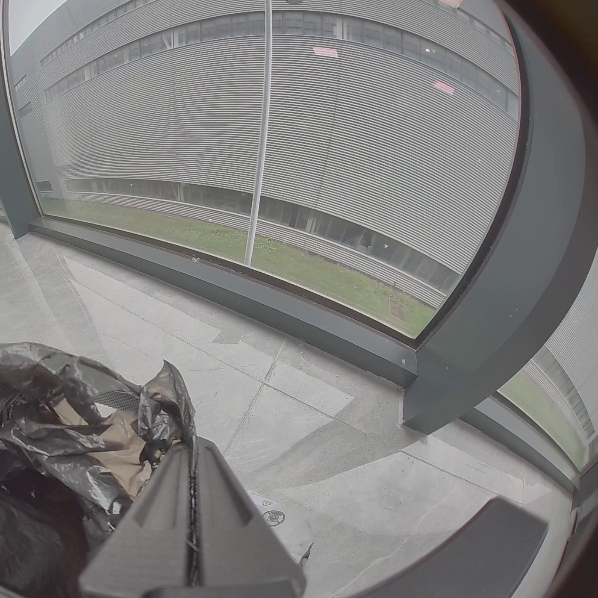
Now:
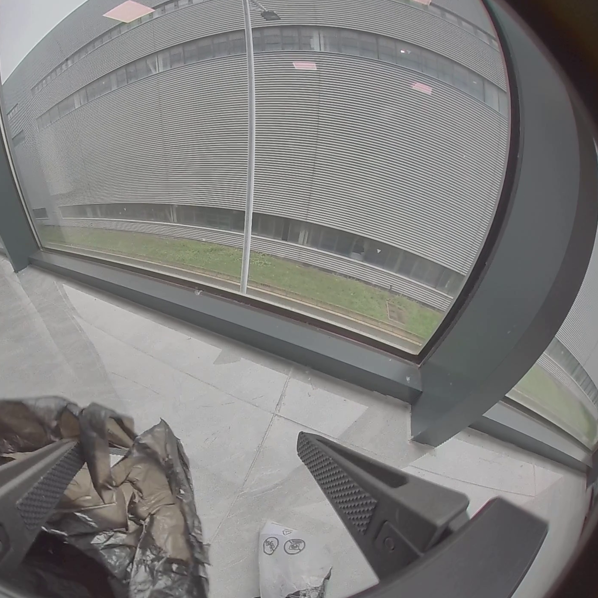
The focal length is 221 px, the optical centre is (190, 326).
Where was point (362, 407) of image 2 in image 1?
[354, 385]
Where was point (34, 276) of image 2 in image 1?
[33, 242]
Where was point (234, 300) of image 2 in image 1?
[231, 269]
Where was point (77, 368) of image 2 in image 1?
[69, 329]
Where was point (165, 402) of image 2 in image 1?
[153, 363]
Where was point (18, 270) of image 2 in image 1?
[18, 237]
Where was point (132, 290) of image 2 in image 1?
[130, 256]
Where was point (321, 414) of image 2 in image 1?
[311, 387]
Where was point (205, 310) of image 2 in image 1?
[201, 276]
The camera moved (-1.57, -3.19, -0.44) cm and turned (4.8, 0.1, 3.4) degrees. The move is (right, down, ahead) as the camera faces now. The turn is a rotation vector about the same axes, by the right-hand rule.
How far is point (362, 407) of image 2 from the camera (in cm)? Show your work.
Match in image 1: (354, 385)
Lens distortion: too large to triangulate
Depth: about 31.8 cm
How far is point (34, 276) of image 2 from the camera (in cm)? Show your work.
Match in image 1: (33, 242)
Lens distortion: too large to triangulate
Depth: about 76.9 cm
